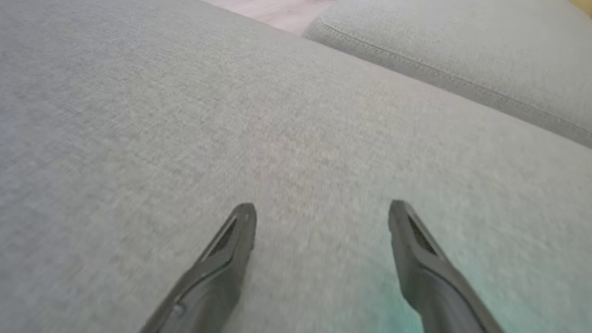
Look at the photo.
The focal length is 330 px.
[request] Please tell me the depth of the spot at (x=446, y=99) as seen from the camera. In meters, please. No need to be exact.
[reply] About 0.23m
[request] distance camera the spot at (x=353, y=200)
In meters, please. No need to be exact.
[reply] About 0.13m
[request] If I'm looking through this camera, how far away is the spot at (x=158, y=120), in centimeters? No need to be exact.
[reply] About 15cm
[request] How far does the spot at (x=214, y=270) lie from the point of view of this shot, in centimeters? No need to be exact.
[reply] About 8cm
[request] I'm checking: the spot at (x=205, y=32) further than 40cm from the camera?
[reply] No
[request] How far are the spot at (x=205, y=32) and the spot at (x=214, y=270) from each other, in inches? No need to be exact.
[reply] About 8in
